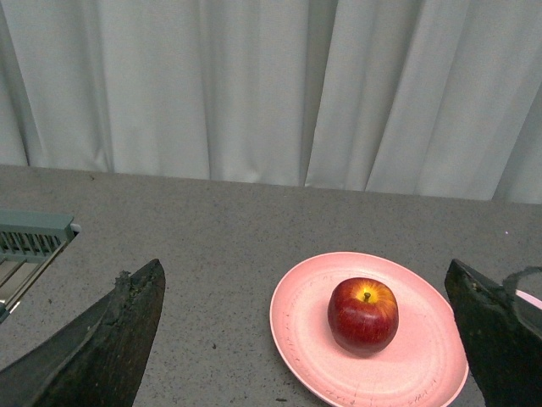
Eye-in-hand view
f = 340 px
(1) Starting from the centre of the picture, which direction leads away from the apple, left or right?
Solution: Left
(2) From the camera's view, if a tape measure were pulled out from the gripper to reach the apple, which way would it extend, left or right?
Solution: Right
